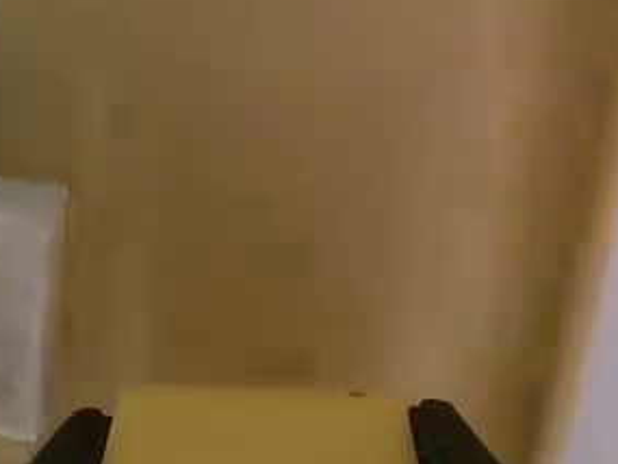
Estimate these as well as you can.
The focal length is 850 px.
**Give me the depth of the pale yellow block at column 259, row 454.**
8.6 cm

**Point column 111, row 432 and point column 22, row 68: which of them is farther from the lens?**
point column 22, row 68

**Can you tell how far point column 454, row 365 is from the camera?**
12.9 cm

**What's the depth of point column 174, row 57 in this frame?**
10.7 cm

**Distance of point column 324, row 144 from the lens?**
11.3 cm

